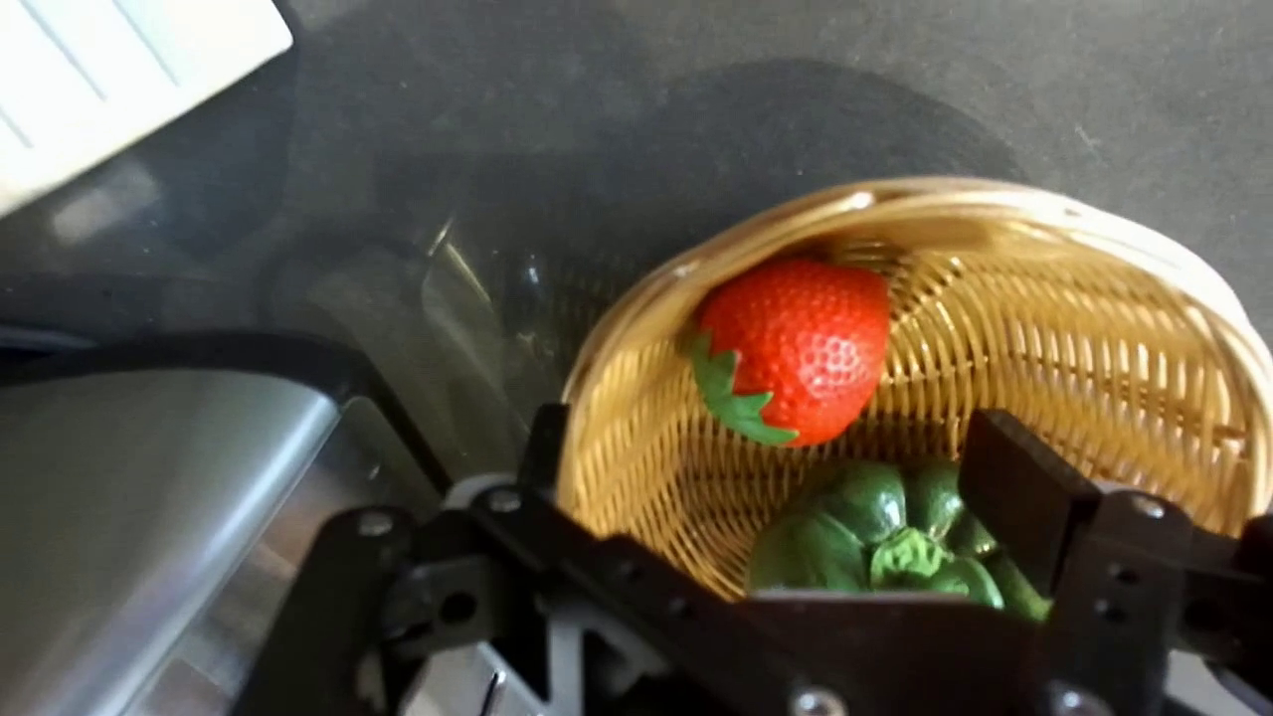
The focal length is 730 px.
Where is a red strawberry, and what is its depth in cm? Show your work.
Pixel: (811, 342)
Edge pixels: (764, 444), (803, 257)
Apparent size = sqrt((803 - 764)^2 + (444 - 257)^2) = 191 px
True size ≈ 4.4 cm
Depth = focal length * true size / apparent size = 730 * 4.4 / 191 = 16.8 cm
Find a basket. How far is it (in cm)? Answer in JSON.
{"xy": [1054, 299], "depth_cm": 16.6}
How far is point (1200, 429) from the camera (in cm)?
14.7
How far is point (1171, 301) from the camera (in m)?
0.140
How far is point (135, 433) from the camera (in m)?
0.184
